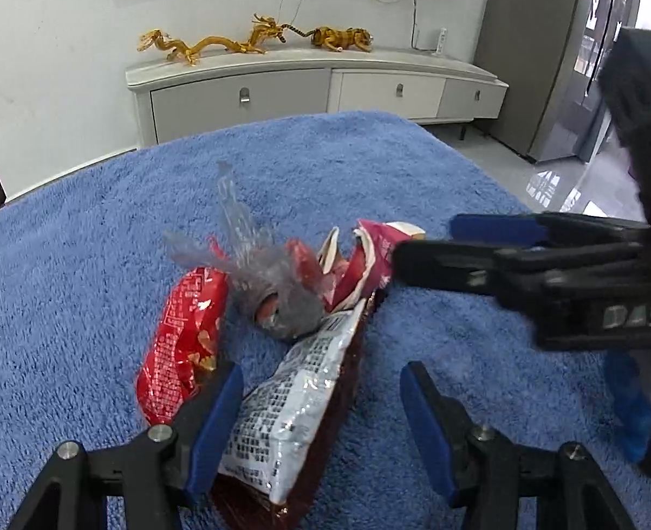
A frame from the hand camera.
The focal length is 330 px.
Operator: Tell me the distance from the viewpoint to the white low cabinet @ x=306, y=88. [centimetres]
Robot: 98.1 centimetres.
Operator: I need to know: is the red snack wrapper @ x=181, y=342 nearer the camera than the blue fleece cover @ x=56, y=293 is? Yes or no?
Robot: Yes.
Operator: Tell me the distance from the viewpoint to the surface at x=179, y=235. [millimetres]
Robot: 197 millimetres.
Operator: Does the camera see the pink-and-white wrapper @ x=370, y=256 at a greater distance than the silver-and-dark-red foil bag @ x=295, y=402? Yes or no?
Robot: Yes.
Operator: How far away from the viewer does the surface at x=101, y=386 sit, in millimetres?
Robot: 124 millimetres.
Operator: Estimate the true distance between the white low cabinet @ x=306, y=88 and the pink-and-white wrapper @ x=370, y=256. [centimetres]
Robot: 100.8 centimetres.
